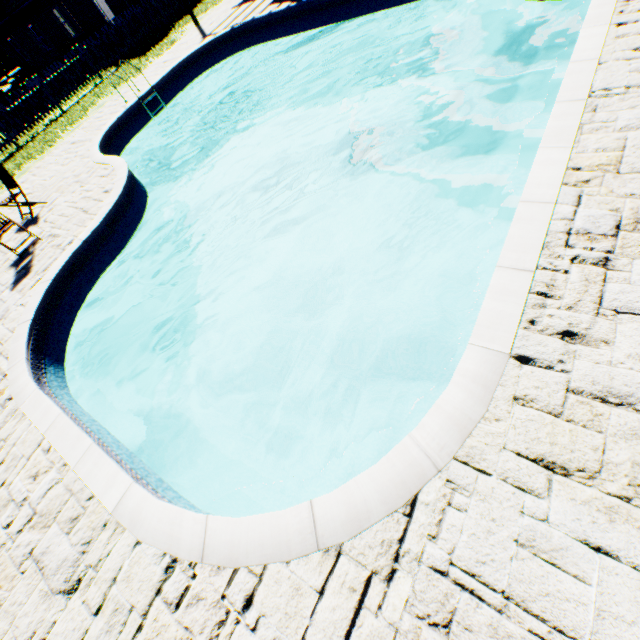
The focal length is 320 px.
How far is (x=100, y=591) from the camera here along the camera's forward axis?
8.70ft

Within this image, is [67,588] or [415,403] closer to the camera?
[67,588]

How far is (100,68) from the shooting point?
617 inches

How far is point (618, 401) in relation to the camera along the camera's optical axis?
6.95ft

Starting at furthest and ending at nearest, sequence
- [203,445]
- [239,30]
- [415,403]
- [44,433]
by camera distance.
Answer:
[239,30], [203,445], [415,403], [44,433]

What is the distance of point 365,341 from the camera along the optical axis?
5.89 m

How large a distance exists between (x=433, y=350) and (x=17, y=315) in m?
7.36

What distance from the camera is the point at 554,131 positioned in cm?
351

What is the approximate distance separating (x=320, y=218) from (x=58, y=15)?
2903 cm

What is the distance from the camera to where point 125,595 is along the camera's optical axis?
101 inches

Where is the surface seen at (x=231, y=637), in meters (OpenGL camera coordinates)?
(-0.60, -2.16, -2.18)

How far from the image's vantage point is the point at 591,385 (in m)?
2.22

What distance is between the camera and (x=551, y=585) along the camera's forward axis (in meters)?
1.79

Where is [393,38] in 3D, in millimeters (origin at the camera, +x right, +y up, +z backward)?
(2207, 8453, -9609)

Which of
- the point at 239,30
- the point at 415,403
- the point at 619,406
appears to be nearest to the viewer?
the point at 619,406

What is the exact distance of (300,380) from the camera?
19.5 feet

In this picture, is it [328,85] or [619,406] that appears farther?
[328,85]

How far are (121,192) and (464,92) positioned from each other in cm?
826

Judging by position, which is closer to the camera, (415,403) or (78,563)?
(78,563)

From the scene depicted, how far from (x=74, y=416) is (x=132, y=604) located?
8.65ft

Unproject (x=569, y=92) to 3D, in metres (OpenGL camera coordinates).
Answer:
(2.92, 2.67, -3.75)

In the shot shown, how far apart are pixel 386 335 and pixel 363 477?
3655mm

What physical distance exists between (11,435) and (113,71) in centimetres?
1942
